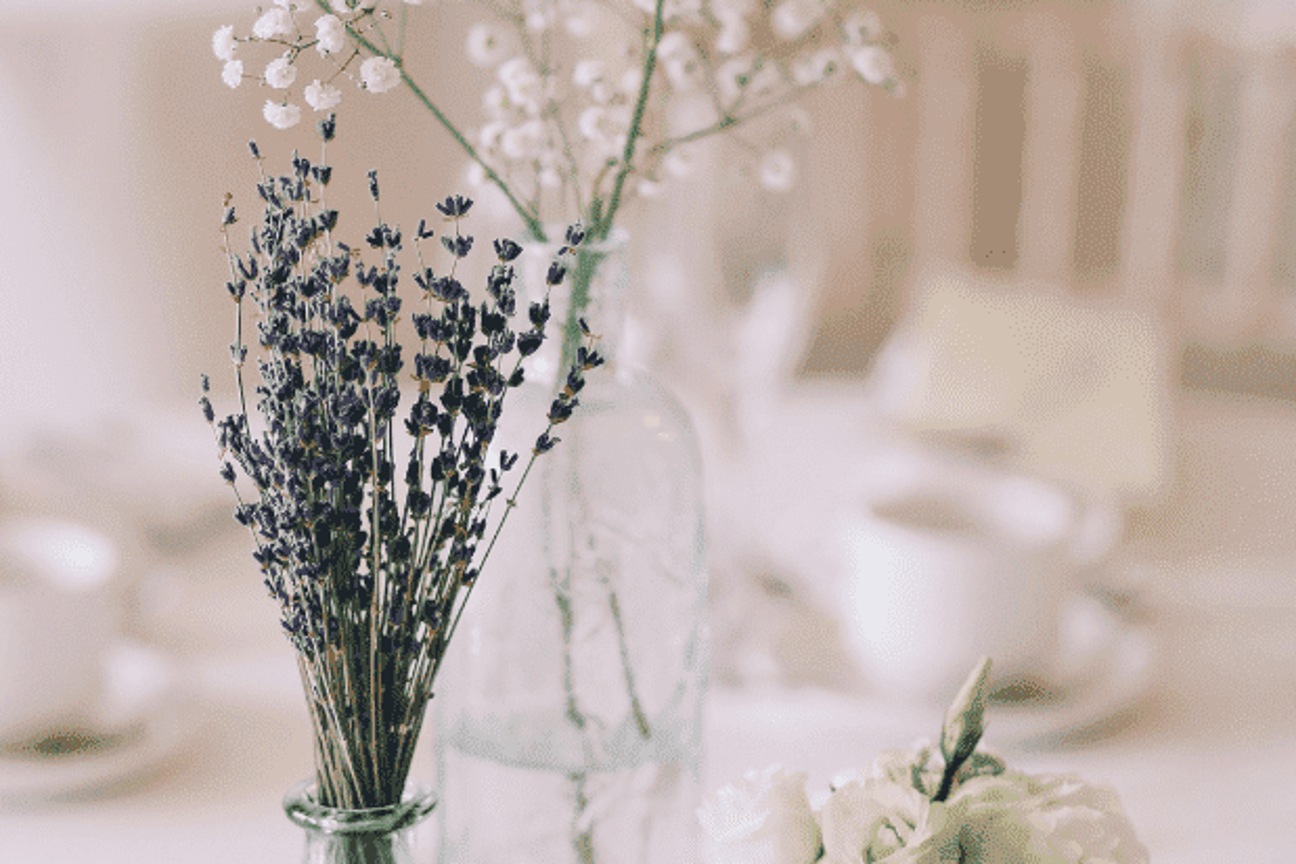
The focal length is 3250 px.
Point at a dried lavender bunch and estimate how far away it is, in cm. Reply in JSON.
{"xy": [377, 457], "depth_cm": 79.9}
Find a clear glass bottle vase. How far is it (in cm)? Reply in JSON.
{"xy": [591, 749], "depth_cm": 94.8}
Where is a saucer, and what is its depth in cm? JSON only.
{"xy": [21, 764], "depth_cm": 121.0}
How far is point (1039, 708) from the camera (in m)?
1.25
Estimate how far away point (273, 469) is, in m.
0.79
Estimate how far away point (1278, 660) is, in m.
1.33
